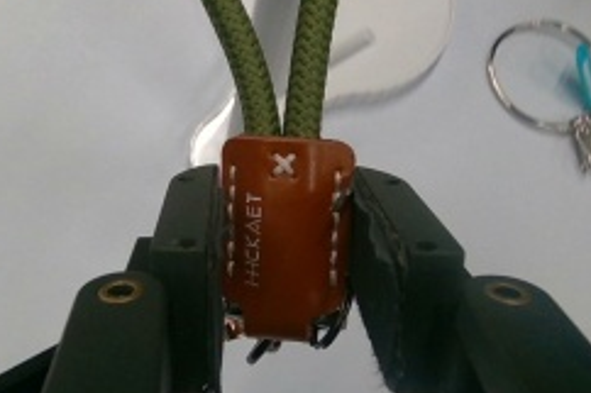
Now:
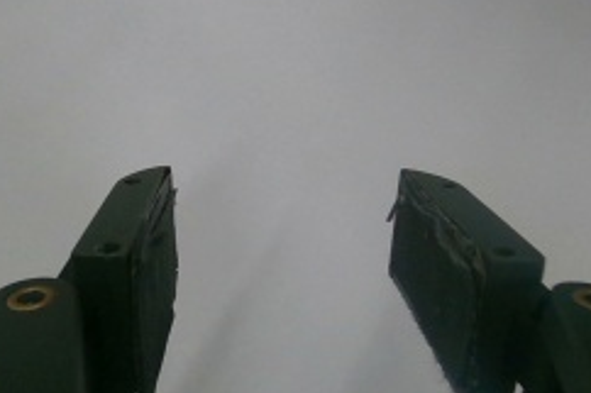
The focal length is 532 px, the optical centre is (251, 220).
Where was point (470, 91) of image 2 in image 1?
[565, 308]
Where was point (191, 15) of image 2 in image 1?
hidden
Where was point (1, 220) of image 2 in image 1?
out of view
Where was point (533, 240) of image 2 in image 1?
out of view
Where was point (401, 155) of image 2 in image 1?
hidden
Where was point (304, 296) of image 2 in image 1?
out of view
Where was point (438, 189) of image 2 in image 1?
on the gripper
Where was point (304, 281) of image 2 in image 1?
out of view
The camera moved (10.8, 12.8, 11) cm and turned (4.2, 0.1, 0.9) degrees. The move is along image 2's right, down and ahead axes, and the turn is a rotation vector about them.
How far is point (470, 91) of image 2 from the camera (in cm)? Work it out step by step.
Same point in image 1: (565, 308)
Lens distortion: small
With the camera's turn undone = (565, 308) rotated by (-4.2, -0.1, -0.9) degrees = (570, 343)
Shift in y = 343 - 91 = 252 px
Pixels from centre = 343 - 220 = 123 px
Depth = (focal length * move down - pixels from centre * move ahead) / shift = (532 * 12.8 - 123 * 11) / 252 = (6809.6 - 1353) / 252 = 5456.6 / 252 = 21.7 cm
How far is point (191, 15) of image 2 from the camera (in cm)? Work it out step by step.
Same point in image 1: hidden, so can't triangulate
Depth ≈ 20.7 cm
